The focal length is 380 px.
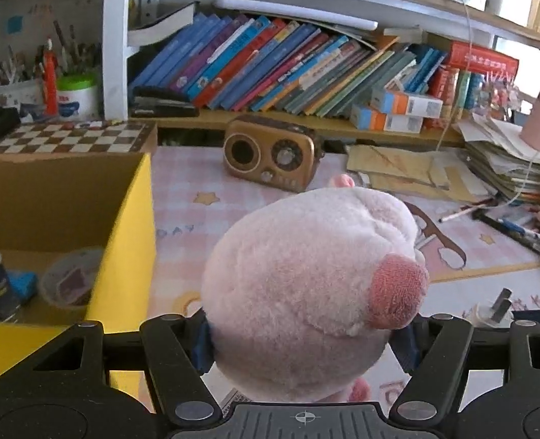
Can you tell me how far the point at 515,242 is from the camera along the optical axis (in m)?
0.48

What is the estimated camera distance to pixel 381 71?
71.4cm

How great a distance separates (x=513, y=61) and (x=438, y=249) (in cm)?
63.1

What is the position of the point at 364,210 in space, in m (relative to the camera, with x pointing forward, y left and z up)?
(0.110, -0.028, 0.003)

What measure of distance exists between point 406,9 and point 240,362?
0.81 meters

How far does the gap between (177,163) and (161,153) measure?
47mm

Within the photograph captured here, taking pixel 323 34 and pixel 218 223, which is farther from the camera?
pixel 323 34

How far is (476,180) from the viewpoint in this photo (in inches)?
25.32

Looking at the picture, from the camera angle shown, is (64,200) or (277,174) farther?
(277,174)

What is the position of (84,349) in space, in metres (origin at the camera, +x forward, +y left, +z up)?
(0.080, 0.045, -0.031)

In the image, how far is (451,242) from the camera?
1.555 ft

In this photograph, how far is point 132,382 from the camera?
242 mm

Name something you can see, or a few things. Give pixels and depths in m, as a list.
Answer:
- small round tub [69,279]: 0.296 m
- yellow box [122,242]: 0.245 m
- pink plush pig [306,293]: 0.100 m

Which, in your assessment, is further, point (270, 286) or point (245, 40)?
point (245, 40)

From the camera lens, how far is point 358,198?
114 mm

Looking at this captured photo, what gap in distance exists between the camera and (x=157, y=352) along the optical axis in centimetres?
8.2

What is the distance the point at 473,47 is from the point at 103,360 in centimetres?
92.7

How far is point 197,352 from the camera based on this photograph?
0.10 meters
